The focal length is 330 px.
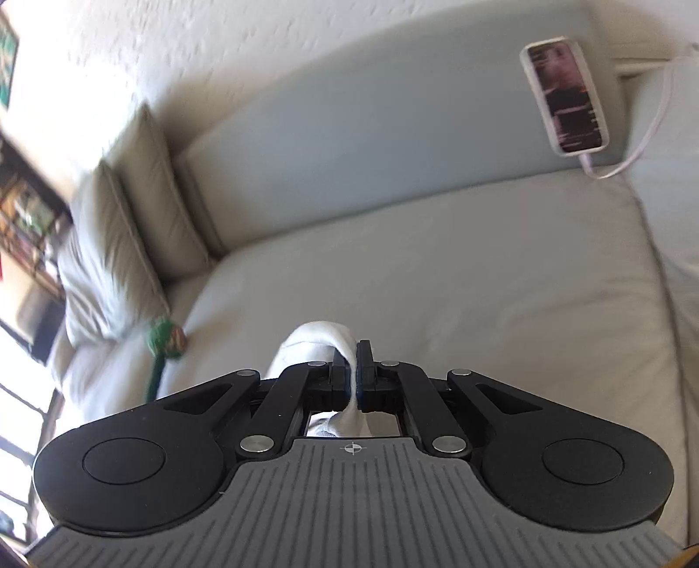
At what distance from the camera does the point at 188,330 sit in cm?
57.3

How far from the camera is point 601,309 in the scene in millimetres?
230

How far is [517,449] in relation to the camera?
52 millimetres

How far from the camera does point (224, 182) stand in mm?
657

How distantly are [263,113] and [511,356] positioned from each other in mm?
559

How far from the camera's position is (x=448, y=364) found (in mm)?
281

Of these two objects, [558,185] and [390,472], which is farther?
[558,185]

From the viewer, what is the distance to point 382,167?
19.63 inches

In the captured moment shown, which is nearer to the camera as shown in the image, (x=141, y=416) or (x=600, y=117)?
(x=141, y=416)

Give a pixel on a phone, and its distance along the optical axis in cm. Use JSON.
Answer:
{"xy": [566, 96], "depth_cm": 31.5}

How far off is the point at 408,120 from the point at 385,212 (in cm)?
14.6

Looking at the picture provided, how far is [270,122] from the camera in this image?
538 millimetres

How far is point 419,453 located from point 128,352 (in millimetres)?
901

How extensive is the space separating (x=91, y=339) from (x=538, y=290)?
127.3 cm

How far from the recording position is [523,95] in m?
0.351

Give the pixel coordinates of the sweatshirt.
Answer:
(319, 337)

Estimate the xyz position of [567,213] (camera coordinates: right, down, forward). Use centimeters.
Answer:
(23.5, -7.2, 30.6)

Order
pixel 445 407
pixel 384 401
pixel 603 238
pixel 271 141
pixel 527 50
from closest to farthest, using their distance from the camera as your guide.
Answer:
pixel 445 407
pixel 384 401
pixel 603 238
pixel 527 50
pixel 271 141

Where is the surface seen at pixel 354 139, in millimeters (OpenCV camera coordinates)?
(-6, -222, 494)
